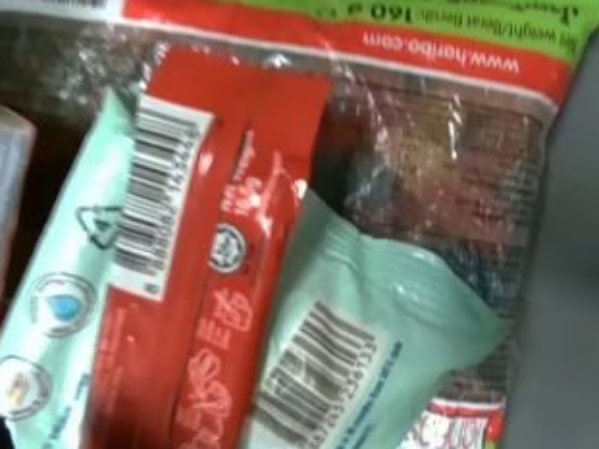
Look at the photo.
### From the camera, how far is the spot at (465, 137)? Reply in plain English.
Somewhere near 4.8 in.

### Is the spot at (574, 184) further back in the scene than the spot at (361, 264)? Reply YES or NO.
YES

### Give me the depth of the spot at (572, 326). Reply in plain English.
Looks like 5.6 in.

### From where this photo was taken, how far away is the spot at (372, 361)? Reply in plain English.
About 4.3 in from the camera.

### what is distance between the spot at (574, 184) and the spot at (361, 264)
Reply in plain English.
Best guess: 2.4 in.

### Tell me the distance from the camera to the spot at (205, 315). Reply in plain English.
About 4.1 in from the camera.

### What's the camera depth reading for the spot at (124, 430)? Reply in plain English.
The spot at (124, 430) sits about 4.3 in away.

